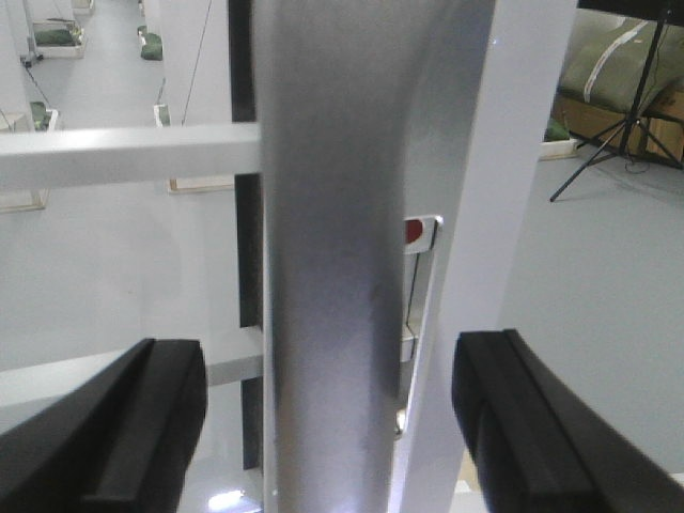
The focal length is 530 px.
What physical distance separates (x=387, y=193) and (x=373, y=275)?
0.059ft

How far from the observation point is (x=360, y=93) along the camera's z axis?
0.103 meters

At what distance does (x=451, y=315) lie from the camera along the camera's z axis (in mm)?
226

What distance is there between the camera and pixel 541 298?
1.866 metres

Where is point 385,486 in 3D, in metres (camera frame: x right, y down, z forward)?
(0.014, 0.067, 0.142)

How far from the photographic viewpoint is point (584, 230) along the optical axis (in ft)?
7.718

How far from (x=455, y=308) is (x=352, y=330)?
4.64 inches

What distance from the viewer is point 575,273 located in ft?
6.656

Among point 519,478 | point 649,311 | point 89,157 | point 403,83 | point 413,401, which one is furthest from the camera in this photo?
point 649,311

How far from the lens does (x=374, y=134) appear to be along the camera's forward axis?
10.5cm

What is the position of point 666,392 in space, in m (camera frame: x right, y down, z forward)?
(0.923, 0.427, 1.468)

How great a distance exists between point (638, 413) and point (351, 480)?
148.1 centimetres

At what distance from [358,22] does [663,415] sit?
1597mm

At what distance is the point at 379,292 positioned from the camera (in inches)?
4.56

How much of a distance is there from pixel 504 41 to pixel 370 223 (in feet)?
0.309

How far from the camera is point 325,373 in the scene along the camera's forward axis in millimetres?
120

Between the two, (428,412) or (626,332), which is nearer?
(428,412)

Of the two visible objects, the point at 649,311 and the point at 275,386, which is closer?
the point at 275,386

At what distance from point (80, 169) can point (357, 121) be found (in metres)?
0.119

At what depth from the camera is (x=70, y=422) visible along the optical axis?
0.263 ft

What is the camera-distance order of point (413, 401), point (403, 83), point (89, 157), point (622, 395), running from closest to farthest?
1. point (403, 83)
2. point (89, 157)
3. point (413, 401)
4. point (622, 395)

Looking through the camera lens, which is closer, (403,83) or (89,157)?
(403,83)

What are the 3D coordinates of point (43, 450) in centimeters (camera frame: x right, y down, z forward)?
(-4.0, 2.9, 7.3)
